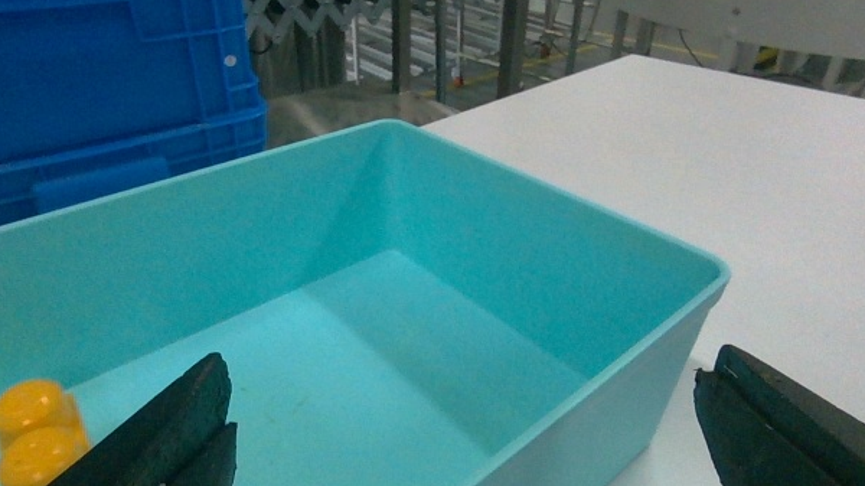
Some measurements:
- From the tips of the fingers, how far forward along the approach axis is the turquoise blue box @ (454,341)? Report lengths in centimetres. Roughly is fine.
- Roughly 19 centimetres.
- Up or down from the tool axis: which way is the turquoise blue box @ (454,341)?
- Down.
